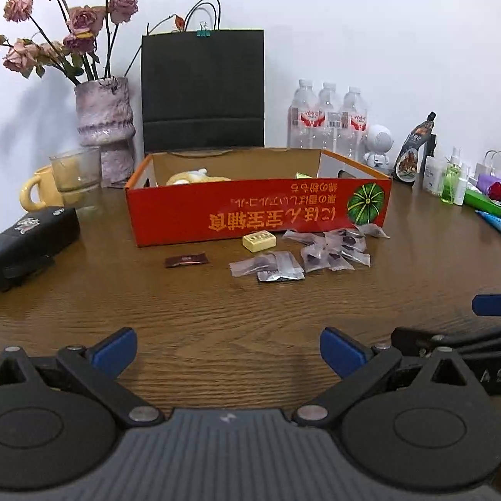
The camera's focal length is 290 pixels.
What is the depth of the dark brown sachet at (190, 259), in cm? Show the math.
Physical size ~ 4.4 cm
Edges: (164, 263), (207, 258)
Apparent size = sqrt((207 - 164)**2 + (263 - 258)**2) = 43 px
Distance = focal length * physical size / apparent size = 290 * 4.4 / 43 = 29.7 cm
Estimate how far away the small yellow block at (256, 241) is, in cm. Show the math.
Physical size ~ 3.7 cm
Edges: (243, 246), (275, 236)
Apparent size = sqrt((275 - 243)**2 + (246 - 236)**2) = 34 px
Distance = focal length * physical size / apparent size = 290 * 3.7 / 34 = 31.6 cm
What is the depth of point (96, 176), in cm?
39.1
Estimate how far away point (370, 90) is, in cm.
60.6
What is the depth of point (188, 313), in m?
0.224
